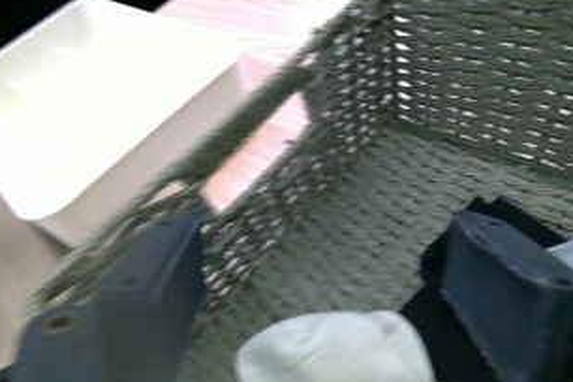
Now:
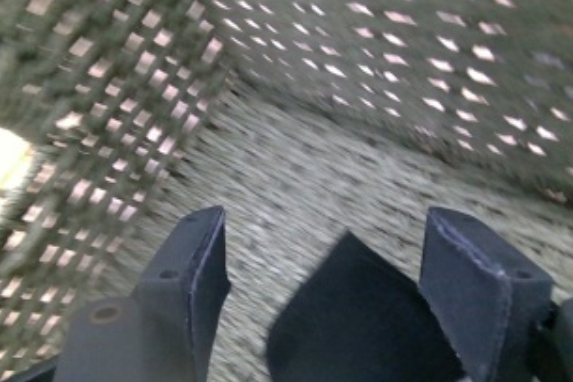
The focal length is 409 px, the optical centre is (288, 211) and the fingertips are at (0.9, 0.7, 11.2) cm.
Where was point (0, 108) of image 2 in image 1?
[312, 95]
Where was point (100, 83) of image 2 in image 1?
[343, 98]
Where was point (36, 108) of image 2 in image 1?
[321, 100]
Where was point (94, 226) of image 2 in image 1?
[308, 186]
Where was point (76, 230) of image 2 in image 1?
[302, 183]
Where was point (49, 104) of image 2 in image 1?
[325, 101]
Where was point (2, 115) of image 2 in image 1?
[311, 99]
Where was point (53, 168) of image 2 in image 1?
[315, 136]
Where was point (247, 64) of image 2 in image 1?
[403, 112]
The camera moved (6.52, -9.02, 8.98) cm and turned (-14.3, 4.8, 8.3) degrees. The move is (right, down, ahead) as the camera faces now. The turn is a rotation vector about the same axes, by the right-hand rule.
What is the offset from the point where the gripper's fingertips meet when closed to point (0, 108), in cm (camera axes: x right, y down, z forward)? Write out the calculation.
Same point in image 1: (312, 95)
Lens distortion: small
Without the rotation = (312, 95) rotated by (14.3, -4.8, -8.3) degrees = (252, -26)
Disparity in x = 252 − 0 = 252 px
Pixels from centre = 252 − 288 = -36 px
Depth = (focal length × move right − pixels from centre × move ahead) / disparity = (409 × 6.52 − (-36) × 8.98) / 252 = (2666.68 − (-323.28)) / 252 = 2989.96 / 252 = 11.9 cm
Right of the camera = (x − centre x) × depth / focal length = (0 − 288) × 11.9 / 409 = -8.4 cm
Down from the camera = (y − centre y) × depth / focal length = (108 − 211) × 11.9 / 409 = -3.0 cm
Offset = (right, down, depth) − fingertips = (-8.4, -3.0, 11.9) − (0.9, 0.7, 11.2) = (-9.3, -3.7, 0.7) cm
Between the fingers? no
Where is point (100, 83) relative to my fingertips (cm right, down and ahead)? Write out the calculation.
Same point in image 1: (343, 98)
Lens distortion: small
Without the rotation = (343, 98) rotated by (14.3, -4.8, -8.3) degrees = (286, -26)
Disparity in x = 286 − 100 = 186 px
Pixels from centre = 286 − 288 = -2 px
Depth = (focal length × move right − pixels from centre × move ahead) / disparity = (409 × 6.52 − (-2) × 8.98) / 186 = (2666.68 − (-17.96)) / 186 = 2684.64 / 186 = 14.4 cm
Right of the camera = (x − centre x) × depth / focal length = (100 − 288) × 14.4 / 409 = -6.6 cm
Down from the camera = (y − centre y) × depth / focal length = (83 − 211) × 14.4 / 409 = -4.5 cm
Offset = (right, down, depth) − fingertips = (-6.6, -4.5, 14.4) − (0.9, 0.7, 11.2) = (-7.5, -5.2, 3.2) cm
Between the fingers? no
